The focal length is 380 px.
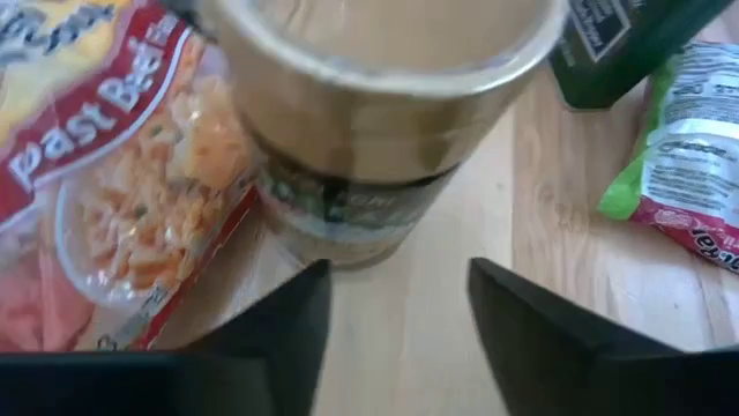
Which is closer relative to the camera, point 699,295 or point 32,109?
point 32,109

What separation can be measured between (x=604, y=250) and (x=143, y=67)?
0.665ft

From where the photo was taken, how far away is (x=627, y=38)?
163 millimetres

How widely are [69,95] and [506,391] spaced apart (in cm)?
13.7

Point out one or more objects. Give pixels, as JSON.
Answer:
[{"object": "cup", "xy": [381, 127]}]

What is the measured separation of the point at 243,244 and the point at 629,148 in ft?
0.689

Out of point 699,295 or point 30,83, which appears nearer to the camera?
point 30,83

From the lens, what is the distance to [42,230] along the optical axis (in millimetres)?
94

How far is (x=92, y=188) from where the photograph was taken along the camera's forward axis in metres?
0.100

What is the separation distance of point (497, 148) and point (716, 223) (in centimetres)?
9.9

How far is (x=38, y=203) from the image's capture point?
0.094 metres

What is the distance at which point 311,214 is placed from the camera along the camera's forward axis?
0.096 metres

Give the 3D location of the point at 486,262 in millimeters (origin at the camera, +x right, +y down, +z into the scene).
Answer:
(32, 14, 103)

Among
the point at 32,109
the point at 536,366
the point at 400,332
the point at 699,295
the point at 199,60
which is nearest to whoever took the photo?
the point at 536,366

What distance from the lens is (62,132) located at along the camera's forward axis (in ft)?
0.324

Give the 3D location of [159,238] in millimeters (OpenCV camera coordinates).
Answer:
(-61, 8, 107)

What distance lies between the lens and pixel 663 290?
0.175 meters

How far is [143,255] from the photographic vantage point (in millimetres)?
105
